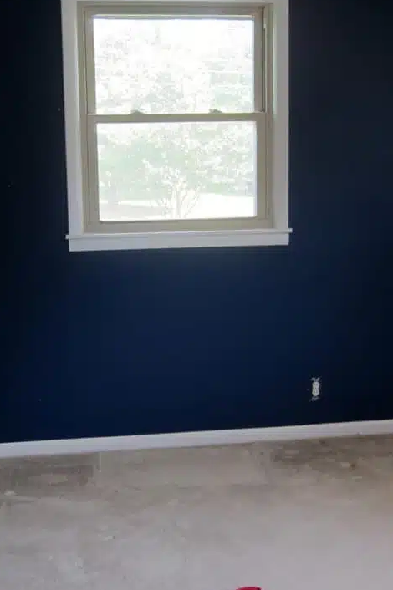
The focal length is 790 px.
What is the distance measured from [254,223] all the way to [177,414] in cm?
106

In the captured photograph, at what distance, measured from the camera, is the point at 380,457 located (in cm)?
389

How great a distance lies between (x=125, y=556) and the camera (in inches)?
113

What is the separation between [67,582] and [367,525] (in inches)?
47.3

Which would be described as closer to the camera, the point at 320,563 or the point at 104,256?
the point at 320,563

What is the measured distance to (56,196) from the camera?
12.7ft

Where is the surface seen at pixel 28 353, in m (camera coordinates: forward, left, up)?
(3.94, 0.84, -0.29)

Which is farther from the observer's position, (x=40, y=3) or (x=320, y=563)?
(x=40, y=3)

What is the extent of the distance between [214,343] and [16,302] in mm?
1025

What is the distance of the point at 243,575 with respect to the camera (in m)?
2.72

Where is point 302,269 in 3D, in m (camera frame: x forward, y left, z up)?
(4.12, -0.55, 0.13)

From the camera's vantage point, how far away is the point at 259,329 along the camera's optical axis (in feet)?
13.5

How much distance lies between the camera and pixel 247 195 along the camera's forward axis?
4.11m

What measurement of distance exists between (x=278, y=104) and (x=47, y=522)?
2.28 m

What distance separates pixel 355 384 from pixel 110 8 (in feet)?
7.50

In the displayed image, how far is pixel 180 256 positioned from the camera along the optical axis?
4005 millimetres

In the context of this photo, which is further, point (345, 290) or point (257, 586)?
point (345, 290)

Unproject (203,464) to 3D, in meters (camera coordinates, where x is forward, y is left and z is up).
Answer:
(3.82, -0.03, -0.82)

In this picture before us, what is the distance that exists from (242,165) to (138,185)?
55 centimetres

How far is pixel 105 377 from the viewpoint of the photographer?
401 centimetres

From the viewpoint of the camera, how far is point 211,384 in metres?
4.10
